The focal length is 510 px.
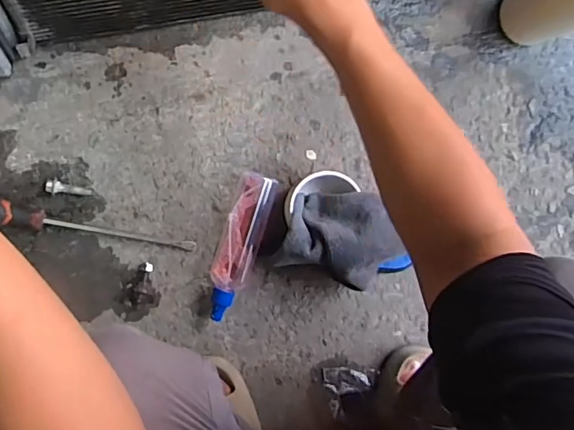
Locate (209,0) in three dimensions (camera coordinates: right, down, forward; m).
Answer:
(-0.094, -0.255, 0.603)

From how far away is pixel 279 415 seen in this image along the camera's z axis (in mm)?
684

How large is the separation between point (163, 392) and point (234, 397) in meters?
0.313

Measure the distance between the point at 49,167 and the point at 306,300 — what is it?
0.375 m

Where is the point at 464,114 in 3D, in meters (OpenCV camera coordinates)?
(0.235, -0.135, 0.724)

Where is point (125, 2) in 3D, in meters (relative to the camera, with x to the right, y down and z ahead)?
(-0.186, -0.243, 0.568)

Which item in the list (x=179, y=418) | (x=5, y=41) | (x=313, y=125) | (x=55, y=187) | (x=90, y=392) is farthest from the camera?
(x=313, y=125)

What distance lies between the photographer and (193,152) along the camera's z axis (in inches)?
25.30

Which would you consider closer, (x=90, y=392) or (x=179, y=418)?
(x=90, y=392)

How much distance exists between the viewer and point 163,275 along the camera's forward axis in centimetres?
64.3

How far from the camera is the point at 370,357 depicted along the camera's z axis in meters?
0.706

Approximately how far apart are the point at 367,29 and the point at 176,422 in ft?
1.009

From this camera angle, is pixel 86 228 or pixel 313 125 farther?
pixel 313 125

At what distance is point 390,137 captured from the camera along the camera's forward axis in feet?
1.196

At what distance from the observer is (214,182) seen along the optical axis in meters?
0.652

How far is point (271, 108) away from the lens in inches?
26.05

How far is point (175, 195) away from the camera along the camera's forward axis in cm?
64.1

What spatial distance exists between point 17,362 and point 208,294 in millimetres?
402

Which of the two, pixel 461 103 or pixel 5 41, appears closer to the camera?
pixel 5 41

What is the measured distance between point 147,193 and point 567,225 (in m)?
0.580

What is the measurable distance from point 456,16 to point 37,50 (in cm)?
53.8

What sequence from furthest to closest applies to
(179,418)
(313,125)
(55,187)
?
1. (313,125)
2. (55,187)
3. (179,418)

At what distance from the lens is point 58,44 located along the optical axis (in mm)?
599
